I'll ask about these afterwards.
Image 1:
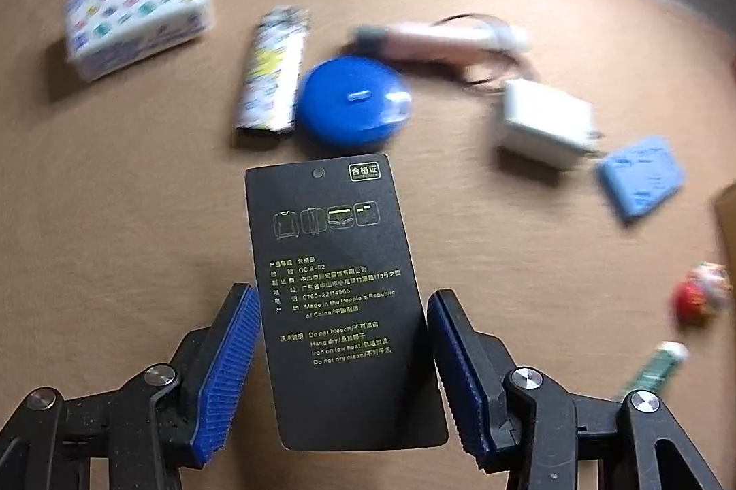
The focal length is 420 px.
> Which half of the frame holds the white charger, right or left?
right
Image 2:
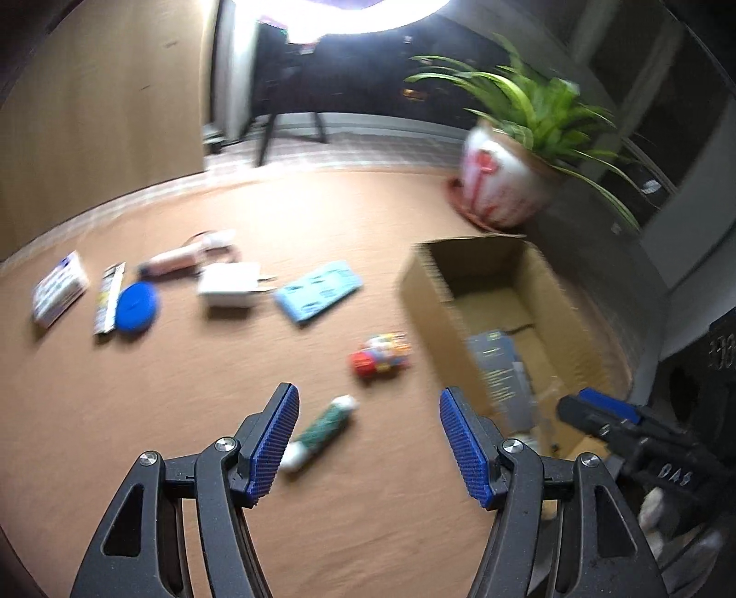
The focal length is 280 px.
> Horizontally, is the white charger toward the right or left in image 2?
left
